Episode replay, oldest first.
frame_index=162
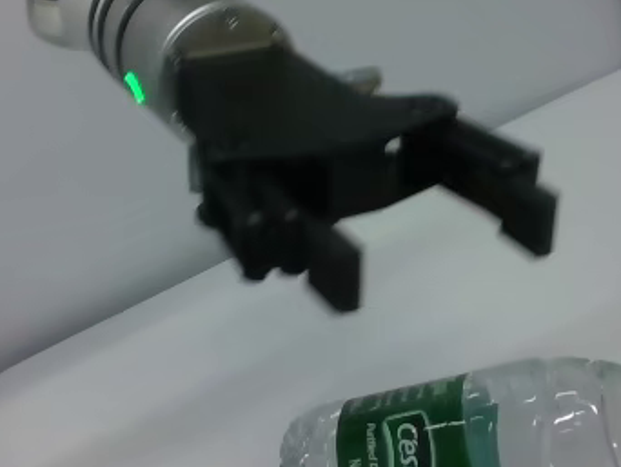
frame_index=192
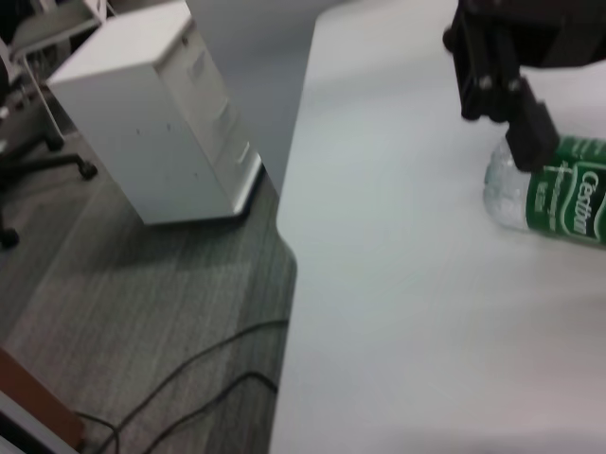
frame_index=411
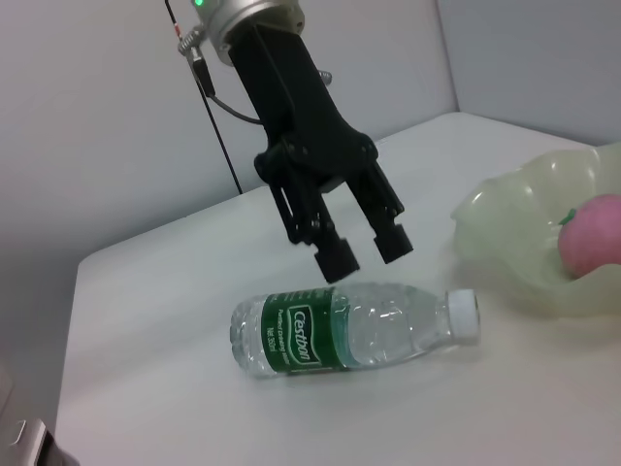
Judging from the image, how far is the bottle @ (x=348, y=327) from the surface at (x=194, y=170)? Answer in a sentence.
A straight line from the bottle @ (x=348, y=327) to the surface at (x=194, y=170) would be 52.0 cm long.
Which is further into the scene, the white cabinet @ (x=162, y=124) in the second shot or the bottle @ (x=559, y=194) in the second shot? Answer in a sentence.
Of the white cabinet @ (x=162, y=124) in the second shot and the bottle @ (x=559, y=194) in the second shot, the one sitting further away is the white cabinet.
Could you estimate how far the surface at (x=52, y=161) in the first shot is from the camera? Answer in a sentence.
The depth of the surface at (x=52, y=161) in the first shot is 85.5 cm.
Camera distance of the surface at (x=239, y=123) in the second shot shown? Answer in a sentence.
The z-distance from the camera to the surface at (x=239, y=123) in the second shot shown is 174.3 cm.
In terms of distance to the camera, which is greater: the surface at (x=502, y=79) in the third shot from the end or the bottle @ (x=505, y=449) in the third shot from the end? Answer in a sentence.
Of the surface at (x=502, y=79) in the third shot from the end and the bottle @ (x=505, y=449) in the third shot from the end, the camera is farther from the surface at (x=502, y=79) in the third shot from the end.
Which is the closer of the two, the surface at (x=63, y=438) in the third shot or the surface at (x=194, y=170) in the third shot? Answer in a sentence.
Checking the surface at (x=63, y=438) in the third shot against the surface at (x=194, y=170) in the third shot, the one with less depth is the surface at (x=63, y=438) in the third shot.
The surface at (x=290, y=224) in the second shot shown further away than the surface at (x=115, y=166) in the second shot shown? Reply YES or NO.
NO
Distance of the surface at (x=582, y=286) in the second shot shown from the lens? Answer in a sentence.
The depth of the surface at (x=582, y=286) in the second shot shown is 32.3 cm.
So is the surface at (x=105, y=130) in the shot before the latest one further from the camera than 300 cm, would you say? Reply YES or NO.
NO
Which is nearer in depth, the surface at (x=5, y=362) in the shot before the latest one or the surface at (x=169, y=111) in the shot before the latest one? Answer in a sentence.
Of the surface at (x=5, y=362) in the shot before the latest one and the surface at (x=169, y=111) in the shot before the latest one, nearest the camera position is the surface at (x=5, y=362) in the shot before the latest one.
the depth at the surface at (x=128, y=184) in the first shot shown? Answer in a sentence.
The scene depth at the surface at (x=128, y=184) in the first shot shown is 87.8 cm.
